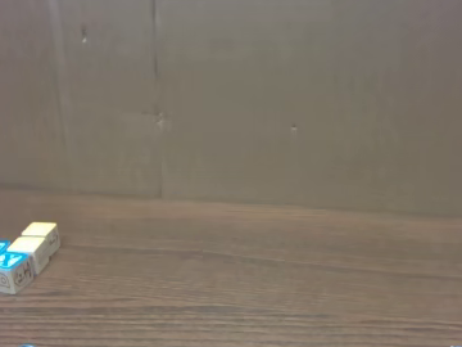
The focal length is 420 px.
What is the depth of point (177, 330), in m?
0.376
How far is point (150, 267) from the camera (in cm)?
46.7
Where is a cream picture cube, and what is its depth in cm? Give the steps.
Location: (34, 246)
Opposite edges: (19, 238), (47, 262)
Span in the image = sqrt((47 - 19)^2 + (262 - 238)^2) = 37 px
Actual span: about 3.9 cm
Depth = focal length * actual span / span in the image = 420 * 3.9 / 37 = 44.3 cm
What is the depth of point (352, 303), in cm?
41.9
